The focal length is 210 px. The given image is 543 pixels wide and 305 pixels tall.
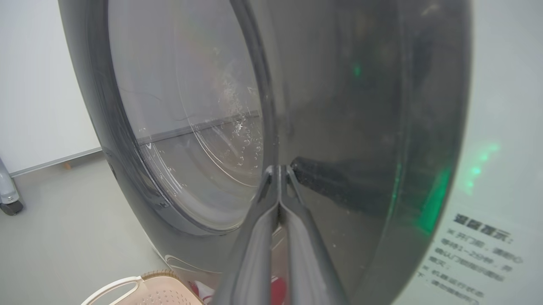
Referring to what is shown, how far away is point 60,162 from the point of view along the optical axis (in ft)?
2.82

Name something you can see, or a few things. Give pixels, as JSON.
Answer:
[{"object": "printed label", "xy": [471, 250]}]

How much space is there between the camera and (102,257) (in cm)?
59.9

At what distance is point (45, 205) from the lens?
776 mm

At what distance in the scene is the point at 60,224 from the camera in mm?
708

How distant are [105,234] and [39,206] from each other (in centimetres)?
36.2

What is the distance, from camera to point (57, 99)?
0.76 meters

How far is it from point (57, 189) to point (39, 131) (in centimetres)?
24.0

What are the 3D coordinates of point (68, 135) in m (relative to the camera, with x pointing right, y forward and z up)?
(-0.817, 0.812, 0.132)

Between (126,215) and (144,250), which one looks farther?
(126,215)

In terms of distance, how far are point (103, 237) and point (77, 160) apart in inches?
19.06

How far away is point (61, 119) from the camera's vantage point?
2.575ft

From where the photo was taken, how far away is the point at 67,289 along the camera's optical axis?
503 mm

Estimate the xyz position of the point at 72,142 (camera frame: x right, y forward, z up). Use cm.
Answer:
(-81.2, 82.9, 10.6)

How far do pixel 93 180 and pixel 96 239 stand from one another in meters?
0.39

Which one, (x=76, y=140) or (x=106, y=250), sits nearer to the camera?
(x=106, y=250)

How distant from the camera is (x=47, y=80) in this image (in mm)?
728
